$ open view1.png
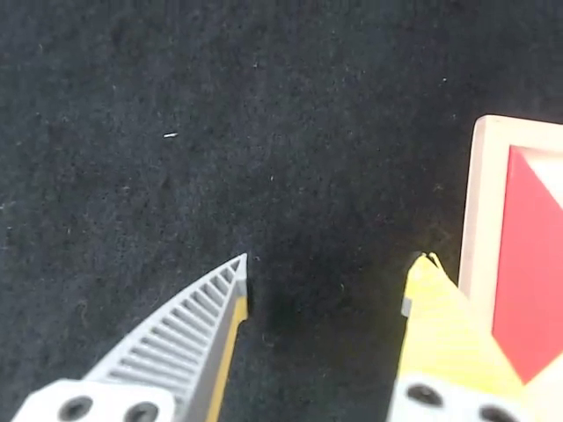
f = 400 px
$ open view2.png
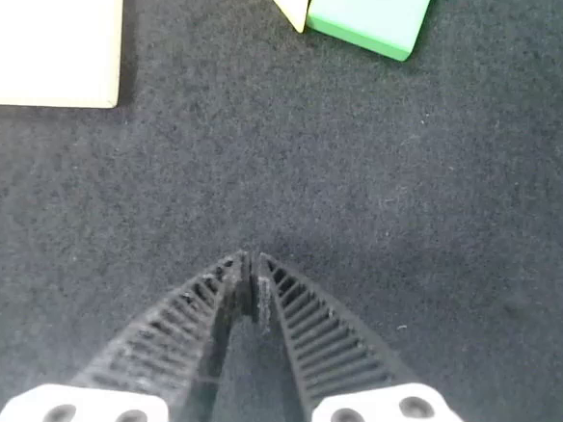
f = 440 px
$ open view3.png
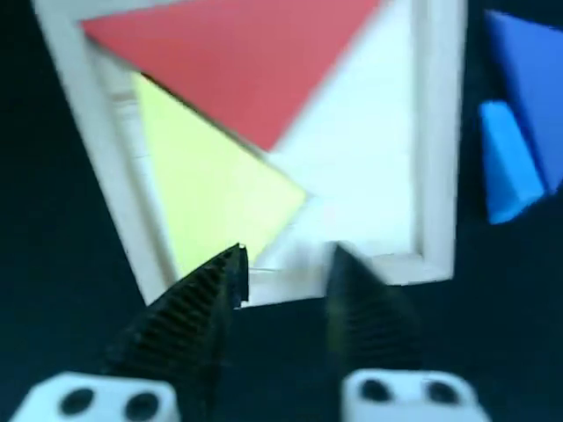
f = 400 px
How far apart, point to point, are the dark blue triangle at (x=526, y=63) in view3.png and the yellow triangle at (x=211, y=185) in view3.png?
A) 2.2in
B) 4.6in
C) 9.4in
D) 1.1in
B
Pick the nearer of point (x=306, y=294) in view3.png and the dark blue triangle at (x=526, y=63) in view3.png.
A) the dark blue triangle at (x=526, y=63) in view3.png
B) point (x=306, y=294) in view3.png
A
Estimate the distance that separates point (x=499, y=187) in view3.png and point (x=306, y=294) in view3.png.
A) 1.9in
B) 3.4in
B
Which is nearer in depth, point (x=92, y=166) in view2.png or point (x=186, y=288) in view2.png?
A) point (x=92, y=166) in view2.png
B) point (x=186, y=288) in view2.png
B
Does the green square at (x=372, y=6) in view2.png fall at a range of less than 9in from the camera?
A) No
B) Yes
B
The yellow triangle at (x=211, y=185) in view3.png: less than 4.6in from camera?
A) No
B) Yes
A
